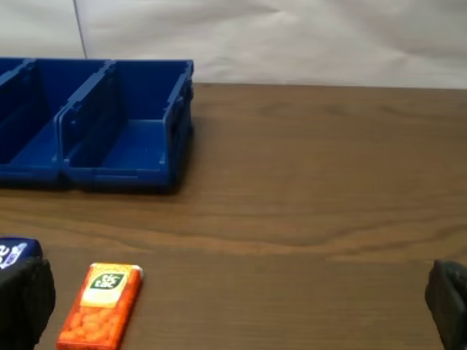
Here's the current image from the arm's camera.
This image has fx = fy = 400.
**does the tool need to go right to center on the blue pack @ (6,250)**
nope

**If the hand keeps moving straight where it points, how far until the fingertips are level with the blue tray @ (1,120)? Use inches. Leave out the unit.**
11.8

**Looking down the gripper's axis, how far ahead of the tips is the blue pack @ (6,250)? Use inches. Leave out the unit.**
5.6

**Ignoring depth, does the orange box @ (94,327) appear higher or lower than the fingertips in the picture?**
lower

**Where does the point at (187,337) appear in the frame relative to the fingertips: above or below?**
below

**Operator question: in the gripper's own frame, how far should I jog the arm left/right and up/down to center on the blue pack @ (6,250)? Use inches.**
7.0 to the left, then 5.5 down

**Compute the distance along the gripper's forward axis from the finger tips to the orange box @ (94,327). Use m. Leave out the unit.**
0.089

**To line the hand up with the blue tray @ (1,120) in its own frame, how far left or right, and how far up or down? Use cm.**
25.9 to the left, then 10.8 down

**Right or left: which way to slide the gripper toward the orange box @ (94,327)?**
left

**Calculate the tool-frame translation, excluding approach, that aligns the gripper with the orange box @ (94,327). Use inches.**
3.8 to the left, then 5.9 down

